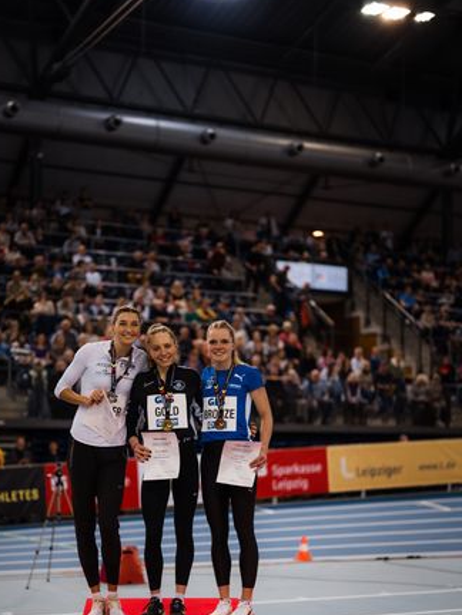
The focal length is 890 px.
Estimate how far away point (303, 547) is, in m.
11.859
